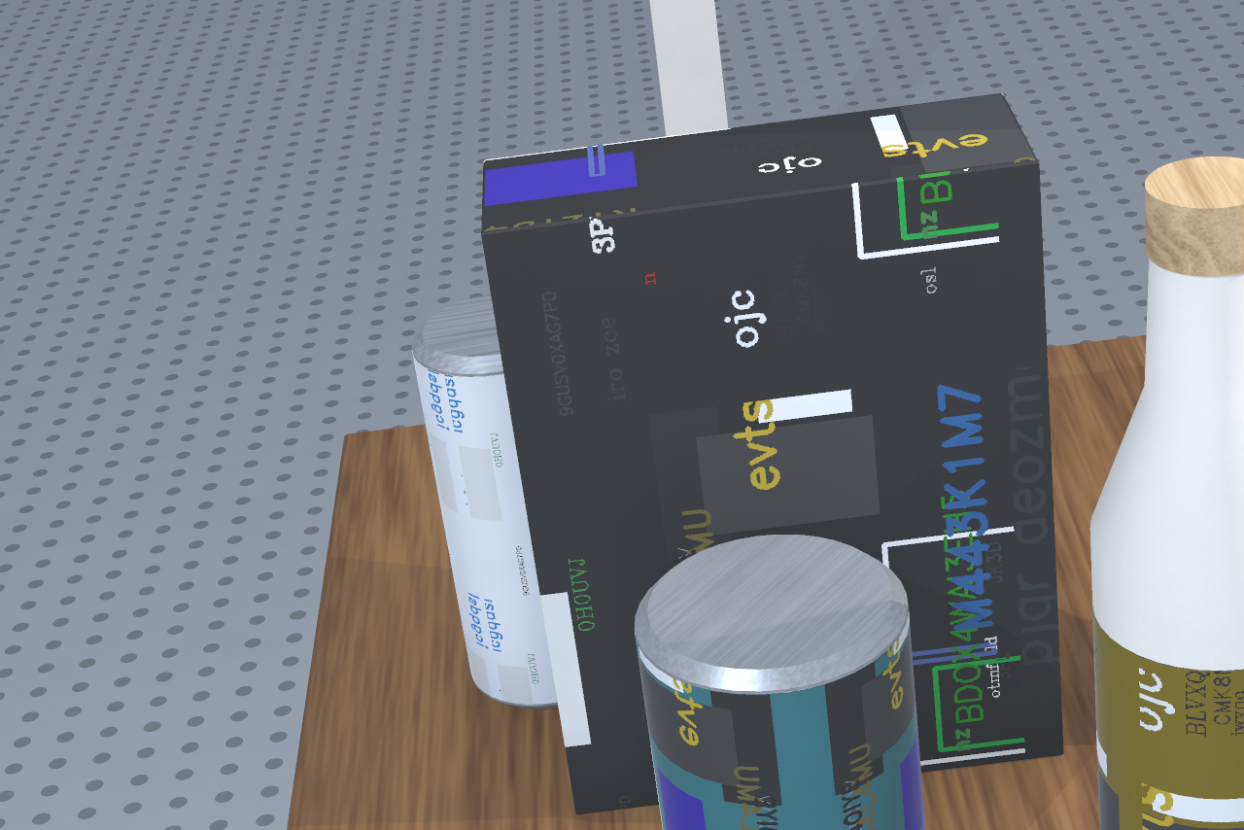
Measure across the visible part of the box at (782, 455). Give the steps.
Real span ≈ 15.3 cm
Endpoints: (523, 489), (1049, 421)
Apparent span = sqrt((1049 - 523)^2 + (489 - 421)^2) = 530 px
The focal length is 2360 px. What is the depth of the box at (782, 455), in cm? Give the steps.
Distance = focal length * real span / apparent span = 2360 * 15.3 / 530 = 68.1 cm
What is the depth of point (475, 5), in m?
3.827
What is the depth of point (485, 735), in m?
0.786
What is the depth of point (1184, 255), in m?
0.541
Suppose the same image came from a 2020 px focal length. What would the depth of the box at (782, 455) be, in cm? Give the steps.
Distance = focal length * real span / apparent span = 2020 * 15.3 / 530 = 58.3 cm
